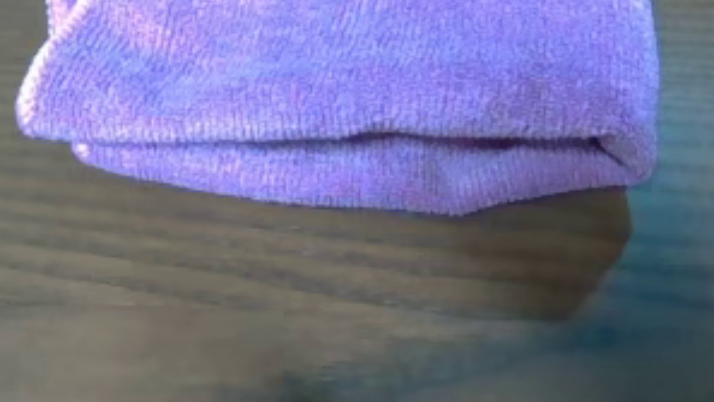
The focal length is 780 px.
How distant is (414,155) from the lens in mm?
183

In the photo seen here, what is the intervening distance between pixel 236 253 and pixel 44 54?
0.067 metres

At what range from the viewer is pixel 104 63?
0.614 feet

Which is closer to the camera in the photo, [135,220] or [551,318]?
[551,318]

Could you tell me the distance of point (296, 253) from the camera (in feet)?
0.655

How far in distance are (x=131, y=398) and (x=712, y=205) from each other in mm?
150

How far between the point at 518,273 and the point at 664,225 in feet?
0.126

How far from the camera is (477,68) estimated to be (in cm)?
17.4

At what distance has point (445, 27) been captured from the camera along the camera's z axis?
7.18 inches

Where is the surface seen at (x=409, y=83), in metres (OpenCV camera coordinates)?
(0.012, -0.026, 0.175)

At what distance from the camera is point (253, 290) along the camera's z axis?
196 millimetres

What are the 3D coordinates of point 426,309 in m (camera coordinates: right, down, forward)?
(0.017, 0.026, 0.188)

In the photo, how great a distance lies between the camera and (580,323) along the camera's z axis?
0.596 ft

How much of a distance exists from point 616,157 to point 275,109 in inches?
3.06

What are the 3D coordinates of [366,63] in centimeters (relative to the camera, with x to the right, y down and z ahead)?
(0.2, -3.1, 18.0)

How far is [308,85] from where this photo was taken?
17.9 cm

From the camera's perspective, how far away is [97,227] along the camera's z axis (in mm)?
210

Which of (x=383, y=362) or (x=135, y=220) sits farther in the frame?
(x=135, y=220)

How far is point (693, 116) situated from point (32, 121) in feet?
0.543

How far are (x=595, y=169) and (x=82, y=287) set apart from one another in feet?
0.430
